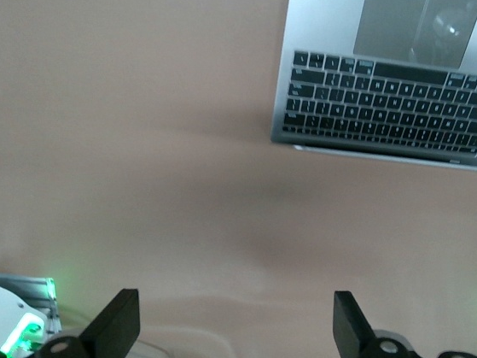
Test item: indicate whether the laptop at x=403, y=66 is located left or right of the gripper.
right
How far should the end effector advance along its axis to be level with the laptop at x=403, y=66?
10 in
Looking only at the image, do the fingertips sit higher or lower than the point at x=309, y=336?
higher
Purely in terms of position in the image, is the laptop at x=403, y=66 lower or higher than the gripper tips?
higher
